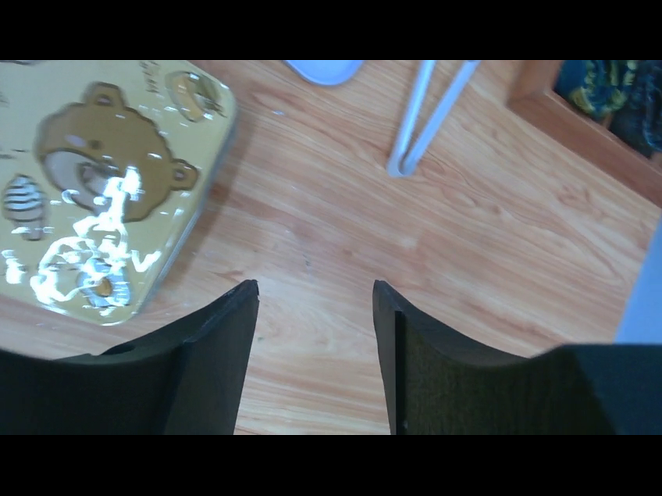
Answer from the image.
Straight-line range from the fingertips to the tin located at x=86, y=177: 166mm.
